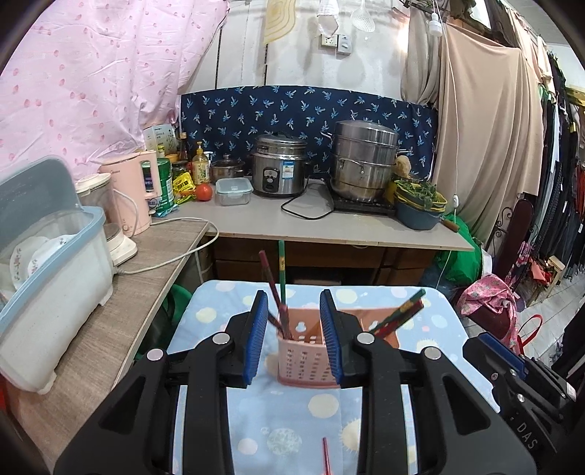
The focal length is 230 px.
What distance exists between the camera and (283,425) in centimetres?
25.8

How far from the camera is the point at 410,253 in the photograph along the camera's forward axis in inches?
34.62

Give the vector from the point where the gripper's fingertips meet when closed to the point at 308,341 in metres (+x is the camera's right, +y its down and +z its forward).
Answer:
(0.026, 0.138, 0.213)

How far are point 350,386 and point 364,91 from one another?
1.38 meters

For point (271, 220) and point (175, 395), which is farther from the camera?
point (271, 220)

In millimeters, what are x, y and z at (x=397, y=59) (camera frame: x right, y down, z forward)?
(633, -1074, 928)

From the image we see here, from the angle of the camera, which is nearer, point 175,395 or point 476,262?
point 175,395

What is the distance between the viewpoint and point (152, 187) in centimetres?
62.5

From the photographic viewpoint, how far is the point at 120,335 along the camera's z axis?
0.29m

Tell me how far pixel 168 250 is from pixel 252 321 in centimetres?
54.6

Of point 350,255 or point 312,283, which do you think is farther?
point 312,283

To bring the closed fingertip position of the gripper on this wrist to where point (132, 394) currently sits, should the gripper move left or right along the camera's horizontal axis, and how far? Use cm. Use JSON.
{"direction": "left", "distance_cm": 5.2}

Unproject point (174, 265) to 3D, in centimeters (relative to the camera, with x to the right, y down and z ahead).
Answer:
(-28.9, 6.9, 48.9)

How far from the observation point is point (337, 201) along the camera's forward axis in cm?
89.5

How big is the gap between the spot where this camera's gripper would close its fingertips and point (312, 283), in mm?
1127

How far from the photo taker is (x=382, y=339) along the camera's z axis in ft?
0.25

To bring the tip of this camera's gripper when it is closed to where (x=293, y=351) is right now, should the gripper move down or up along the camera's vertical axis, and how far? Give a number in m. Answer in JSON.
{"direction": "down", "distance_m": 0.119}

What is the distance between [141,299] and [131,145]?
0.69m

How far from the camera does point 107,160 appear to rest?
1.570 ft

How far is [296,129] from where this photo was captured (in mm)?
1077

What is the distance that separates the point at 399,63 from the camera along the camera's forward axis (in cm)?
94.0

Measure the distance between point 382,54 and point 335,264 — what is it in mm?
1243

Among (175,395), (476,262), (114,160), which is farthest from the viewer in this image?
(476,262)

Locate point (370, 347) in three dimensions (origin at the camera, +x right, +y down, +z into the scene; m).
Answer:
(0.028, 0.041, 0.072)

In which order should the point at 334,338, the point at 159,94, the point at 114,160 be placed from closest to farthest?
the point at 334,338 → the point at 114,160 → the point at 159,94

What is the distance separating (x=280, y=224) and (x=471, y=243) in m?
0.98
